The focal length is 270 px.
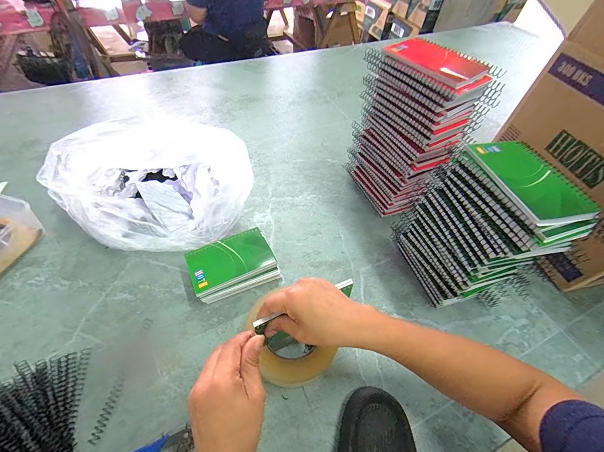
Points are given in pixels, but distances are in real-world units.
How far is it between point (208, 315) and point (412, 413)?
327 millimetres

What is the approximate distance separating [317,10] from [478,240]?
2638 millimetres

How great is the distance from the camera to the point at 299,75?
0.987 metres

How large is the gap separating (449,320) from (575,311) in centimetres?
23.7

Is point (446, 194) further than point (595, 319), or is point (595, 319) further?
point (595, 319)

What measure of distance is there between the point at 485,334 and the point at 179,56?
7.891 feet

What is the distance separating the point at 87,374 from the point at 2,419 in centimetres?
8.3

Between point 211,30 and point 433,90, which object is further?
point 211,30

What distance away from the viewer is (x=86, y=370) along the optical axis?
0.384 meters

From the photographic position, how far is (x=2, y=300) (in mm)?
439

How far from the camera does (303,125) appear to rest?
30.81 inches

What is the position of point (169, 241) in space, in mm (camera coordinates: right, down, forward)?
(-230, 27, 472)

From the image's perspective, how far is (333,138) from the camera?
0.740m

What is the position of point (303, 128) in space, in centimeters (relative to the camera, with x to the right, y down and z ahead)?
(0.4, -27.8, 77.1)

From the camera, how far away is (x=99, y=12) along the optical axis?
1.463m

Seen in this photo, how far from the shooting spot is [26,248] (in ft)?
1.622

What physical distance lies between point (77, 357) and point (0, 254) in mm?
249

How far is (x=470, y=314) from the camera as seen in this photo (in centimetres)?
45.0

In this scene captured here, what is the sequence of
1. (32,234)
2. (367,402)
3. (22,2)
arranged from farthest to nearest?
(22,2), (32,234), (367,402)

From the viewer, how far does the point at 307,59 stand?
1.062m

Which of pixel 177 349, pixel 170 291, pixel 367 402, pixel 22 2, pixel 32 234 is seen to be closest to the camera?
pixel 367 402

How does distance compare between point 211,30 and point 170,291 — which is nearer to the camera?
point 170,291

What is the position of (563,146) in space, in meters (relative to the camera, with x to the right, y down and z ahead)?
(0.411, -0.125, 0.426)
